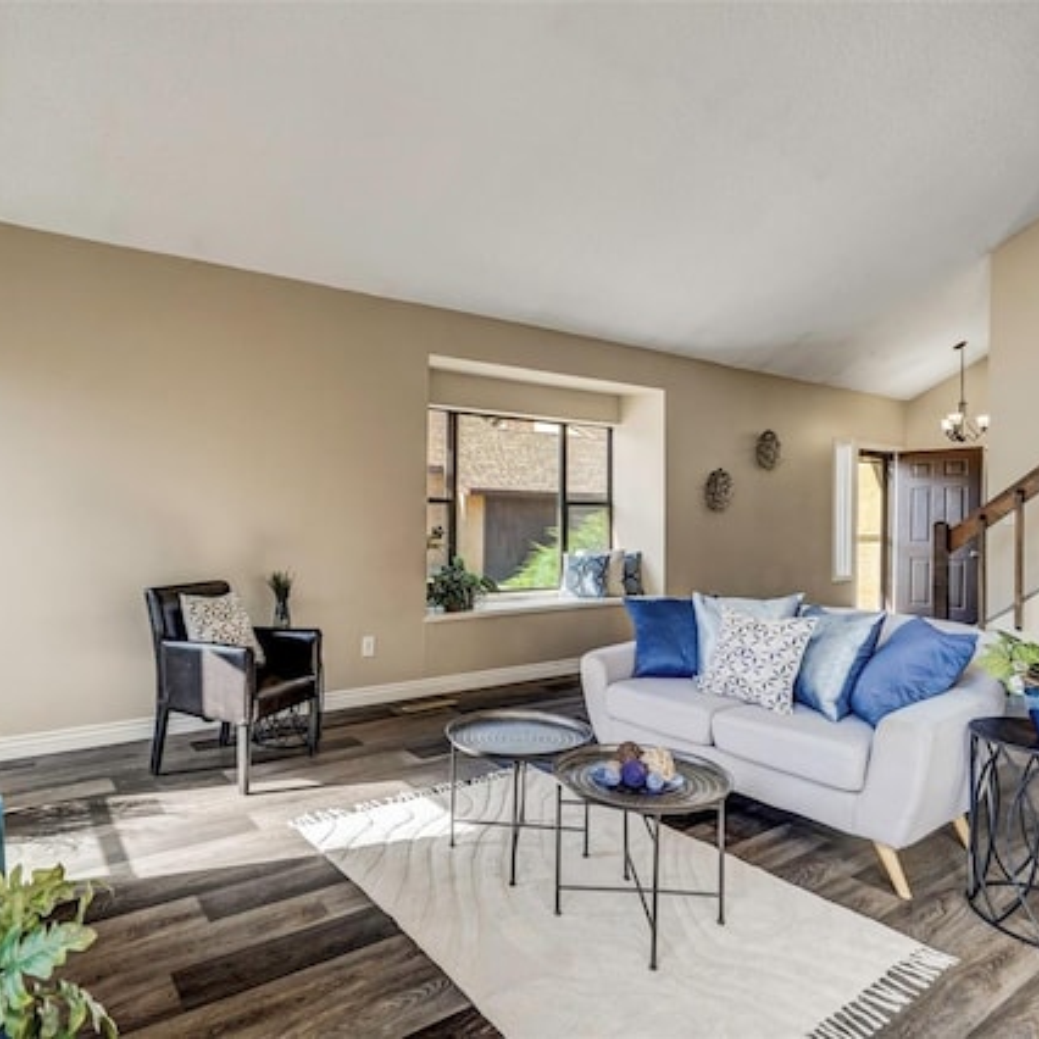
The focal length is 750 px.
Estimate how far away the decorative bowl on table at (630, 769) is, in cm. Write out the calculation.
Endpoints: (590, 771), (683, 784)
Actual size ≈ 27.8 cm
Size in pixels = √((683 − 590)² + (784 − 771)²) = 94 px
Distance = focal length × actual size ÷ size in pixels = 750 × 27.8 ÷ 94 = 221.8 cm
